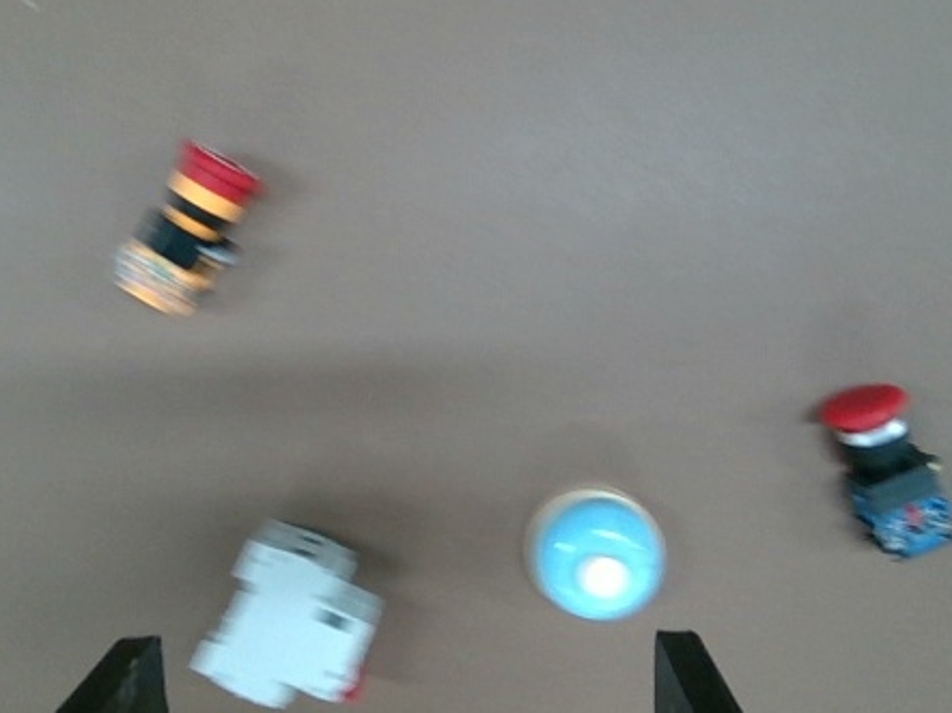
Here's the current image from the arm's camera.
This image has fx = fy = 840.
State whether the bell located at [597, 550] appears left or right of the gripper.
I'd say right.
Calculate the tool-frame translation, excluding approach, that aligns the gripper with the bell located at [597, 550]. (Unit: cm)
Go 7.5 centimetres to the right and 6.0 centimetres down.
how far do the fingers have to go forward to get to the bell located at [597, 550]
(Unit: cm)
21.4 centimetres more.
